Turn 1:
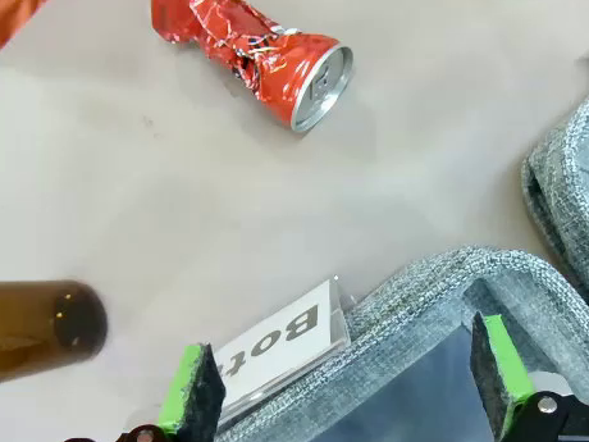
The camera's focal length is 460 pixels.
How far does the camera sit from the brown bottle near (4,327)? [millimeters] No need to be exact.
195
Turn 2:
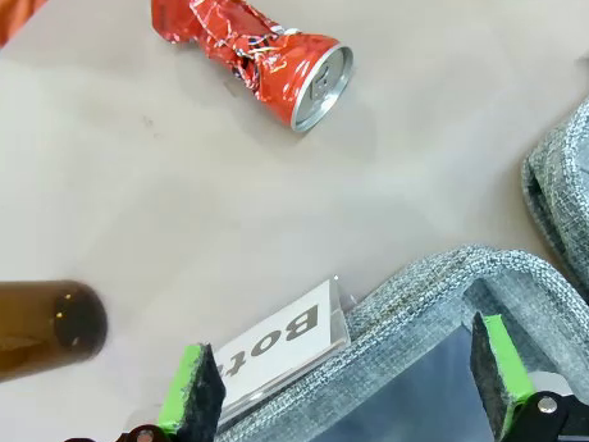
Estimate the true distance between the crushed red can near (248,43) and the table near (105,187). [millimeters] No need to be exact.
136
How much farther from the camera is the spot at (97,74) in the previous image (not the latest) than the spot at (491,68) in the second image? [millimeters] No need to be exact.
57
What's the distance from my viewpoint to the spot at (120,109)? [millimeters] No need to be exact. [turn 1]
291
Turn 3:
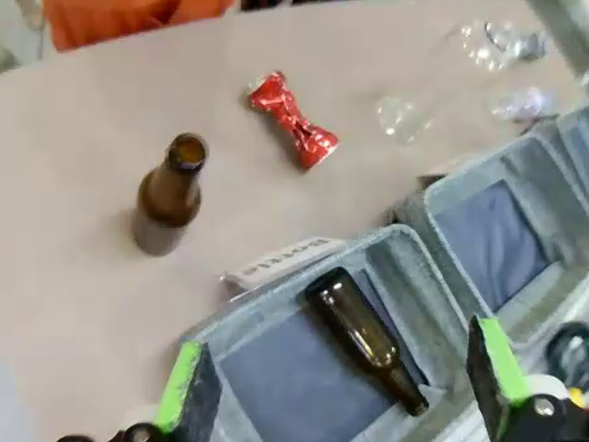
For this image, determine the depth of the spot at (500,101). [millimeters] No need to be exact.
769
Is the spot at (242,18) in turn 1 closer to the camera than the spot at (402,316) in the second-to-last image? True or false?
false
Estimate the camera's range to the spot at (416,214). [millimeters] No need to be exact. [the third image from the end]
245
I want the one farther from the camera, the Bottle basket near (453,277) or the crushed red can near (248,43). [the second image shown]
crushed red can
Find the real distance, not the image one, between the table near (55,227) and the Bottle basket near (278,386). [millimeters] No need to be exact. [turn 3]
282
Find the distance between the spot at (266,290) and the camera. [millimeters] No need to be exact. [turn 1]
259
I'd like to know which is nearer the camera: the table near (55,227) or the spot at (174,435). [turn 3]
spot at (174,435)
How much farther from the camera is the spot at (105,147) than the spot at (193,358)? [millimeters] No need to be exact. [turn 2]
162
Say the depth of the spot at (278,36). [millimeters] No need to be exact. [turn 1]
227
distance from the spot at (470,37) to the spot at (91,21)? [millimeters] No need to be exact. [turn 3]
493
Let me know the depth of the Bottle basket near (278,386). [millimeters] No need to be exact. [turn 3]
467
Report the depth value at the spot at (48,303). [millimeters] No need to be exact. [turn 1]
234
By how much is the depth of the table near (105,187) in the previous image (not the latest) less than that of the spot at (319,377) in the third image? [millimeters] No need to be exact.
199
